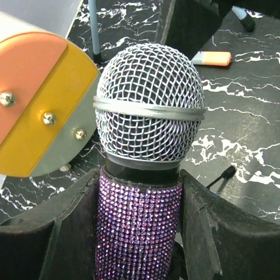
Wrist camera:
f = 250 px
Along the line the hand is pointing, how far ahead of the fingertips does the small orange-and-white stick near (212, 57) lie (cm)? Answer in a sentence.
Moving straight along its axis, the tool tip reaches the level of the small orange-and-white stick near (212, 57) after 30.6 centimeters.

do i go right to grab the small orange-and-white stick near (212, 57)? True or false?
true

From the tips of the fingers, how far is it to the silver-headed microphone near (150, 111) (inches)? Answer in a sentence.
From the end effector fingertips to the silver-headed microphone near (150, 111) it is 2.3 inches.

